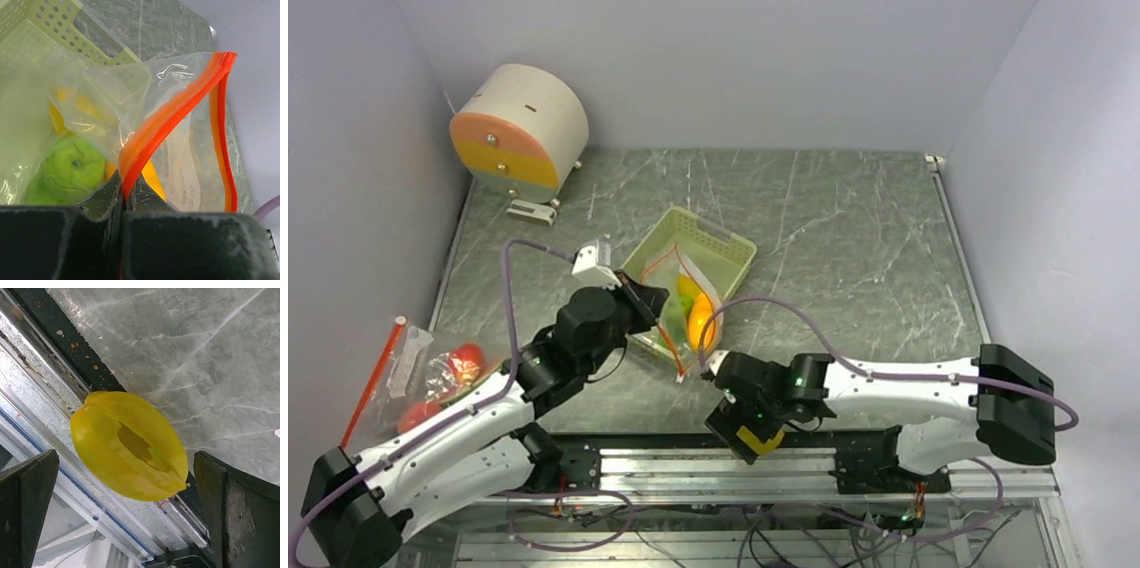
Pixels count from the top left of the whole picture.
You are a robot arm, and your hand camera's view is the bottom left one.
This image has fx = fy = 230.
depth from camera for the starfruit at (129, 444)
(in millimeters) About 136 millimeters
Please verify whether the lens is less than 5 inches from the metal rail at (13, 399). Nope
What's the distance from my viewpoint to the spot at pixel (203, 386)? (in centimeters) About 14.9 centimeters
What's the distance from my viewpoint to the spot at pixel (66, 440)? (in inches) About 7.3 inches
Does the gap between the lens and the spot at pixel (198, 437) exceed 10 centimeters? Yep
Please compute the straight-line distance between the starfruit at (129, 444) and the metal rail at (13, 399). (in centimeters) About 10.1 centimeters
